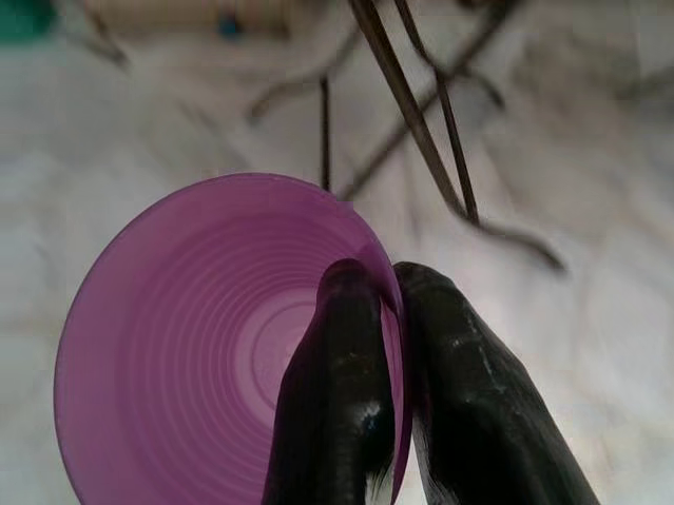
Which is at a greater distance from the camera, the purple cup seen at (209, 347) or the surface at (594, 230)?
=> I think the surface at (594, 230).
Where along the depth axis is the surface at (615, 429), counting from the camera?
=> 66.7 cm.
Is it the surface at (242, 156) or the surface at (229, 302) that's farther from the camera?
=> The more distant is the surface at (242, 156).
